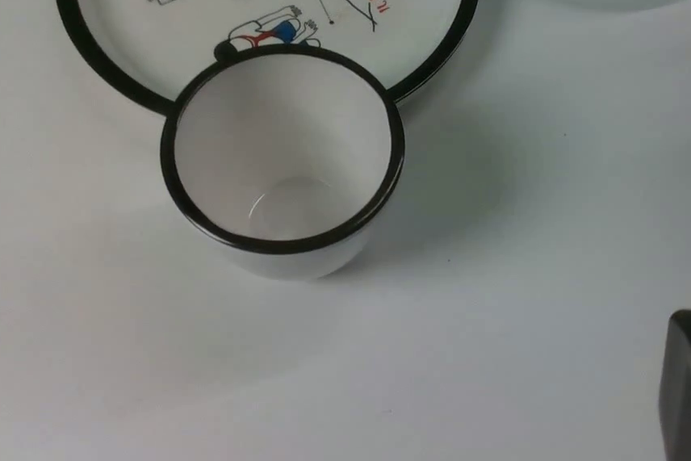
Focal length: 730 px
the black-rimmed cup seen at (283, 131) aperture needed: 0.075 m
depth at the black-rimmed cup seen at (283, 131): 0.277 m
